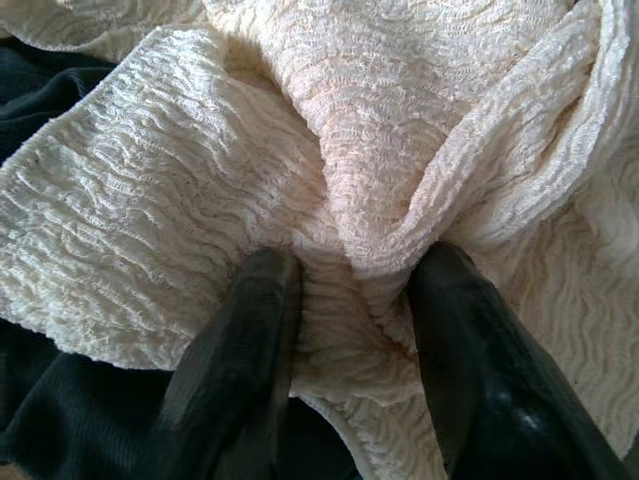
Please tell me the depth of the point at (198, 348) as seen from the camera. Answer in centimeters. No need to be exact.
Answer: Depth: 6 cm.
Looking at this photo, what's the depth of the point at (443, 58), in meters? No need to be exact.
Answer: It's about 0.09 m away.
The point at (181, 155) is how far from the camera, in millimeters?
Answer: Its depth is about 92 mm.
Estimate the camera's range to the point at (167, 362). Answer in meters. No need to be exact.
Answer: About 0.08 m from the camera.
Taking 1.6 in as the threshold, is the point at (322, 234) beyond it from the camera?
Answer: yes
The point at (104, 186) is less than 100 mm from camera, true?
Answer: yes
